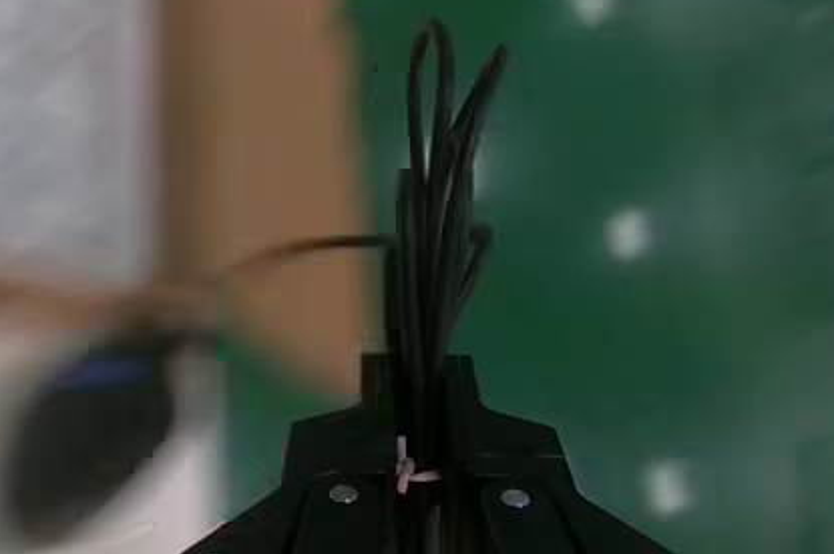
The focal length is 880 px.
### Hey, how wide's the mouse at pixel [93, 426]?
Roughly 6.0 cm.

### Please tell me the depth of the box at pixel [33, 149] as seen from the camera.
Somewhere near 41.4 cm.

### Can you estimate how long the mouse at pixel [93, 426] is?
It's about 11.7 cm long.

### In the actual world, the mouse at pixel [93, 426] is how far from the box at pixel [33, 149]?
~13.5 cm

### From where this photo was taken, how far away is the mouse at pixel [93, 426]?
Looks like 40.3 cm.

